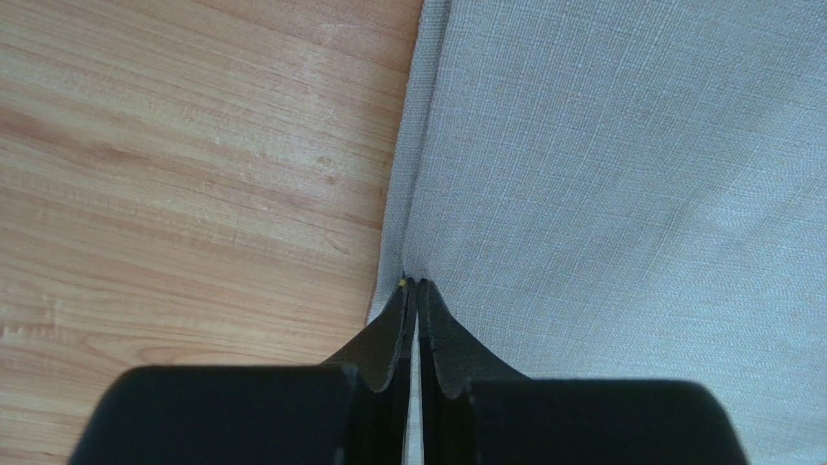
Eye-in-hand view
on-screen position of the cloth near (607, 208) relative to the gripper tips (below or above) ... above
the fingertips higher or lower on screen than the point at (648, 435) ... higher
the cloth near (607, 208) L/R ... right
